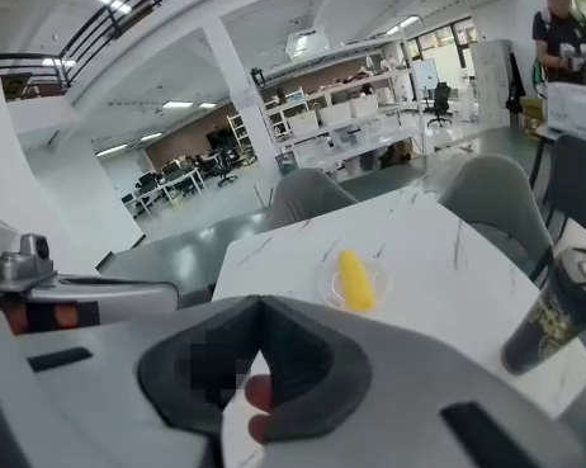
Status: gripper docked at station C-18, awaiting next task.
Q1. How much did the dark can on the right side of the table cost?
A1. The photo can't tell how much the can cost.

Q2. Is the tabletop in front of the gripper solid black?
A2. No, the tabletop is white with thin grey streaks.

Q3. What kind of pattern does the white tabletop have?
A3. Thin grey marble-like veins

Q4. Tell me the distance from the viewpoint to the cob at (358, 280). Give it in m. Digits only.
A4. 0.37

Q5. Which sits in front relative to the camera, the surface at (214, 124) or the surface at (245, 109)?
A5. surface at (245, 109)

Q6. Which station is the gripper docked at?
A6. Station C-18

